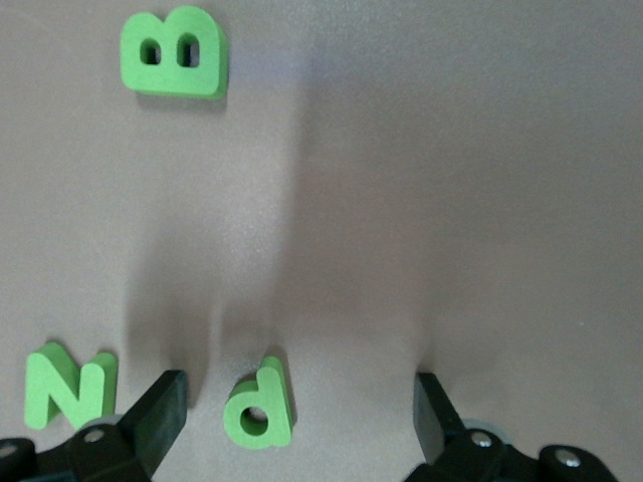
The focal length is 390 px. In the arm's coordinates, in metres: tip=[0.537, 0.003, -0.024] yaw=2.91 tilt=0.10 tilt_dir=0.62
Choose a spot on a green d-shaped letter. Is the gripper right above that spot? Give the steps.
Green d-shaped letter: pixel (259, 407)
Where the gripper would land: (300, 392)
Error right in the picture ≈ -0.011 m
Error up in the picture ≈ 0.008 m (measured parallel to the ground, though from here the point appears below the landing spot)
Picture right, in the arm's axes = (cos(yaw), sin(yaw)) = (cos(2.91), sin(2.91)) = (-0.973, 0.230)
Picture up, in the arm's axes = (-sin(yaw), cos(yaw)) = (-0.230, -0.973)
Move = error right × picture right + error up × picture up = -0.011 × (-0.973, 0.230) + 0.008 × (-0.230, -0.973) = (0.009, -0.010) m
New position = tip + move = (0.537, 0.003) + (0.009, -0.010) = (0.546, -0.007) m
Distance to move = √(0.009² + (-0.010)²) = 0.013 m
Lined up (within 0.02 m)? 0.013 < 0.02, so yes
